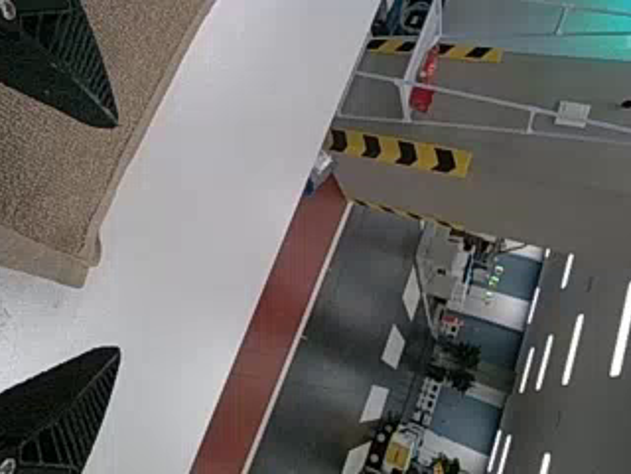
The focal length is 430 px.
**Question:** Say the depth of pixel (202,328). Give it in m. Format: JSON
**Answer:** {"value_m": 0.371}

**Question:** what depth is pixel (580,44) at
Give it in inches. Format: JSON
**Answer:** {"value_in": 82.7}

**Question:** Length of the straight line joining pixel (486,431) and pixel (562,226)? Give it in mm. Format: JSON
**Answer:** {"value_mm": 12462}

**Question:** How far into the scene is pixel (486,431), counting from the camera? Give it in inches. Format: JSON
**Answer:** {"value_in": 500.5}

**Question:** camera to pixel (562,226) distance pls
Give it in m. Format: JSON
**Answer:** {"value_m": 2.262}

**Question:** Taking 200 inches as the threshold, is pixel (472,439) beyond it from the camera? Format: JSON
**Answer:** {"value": true}

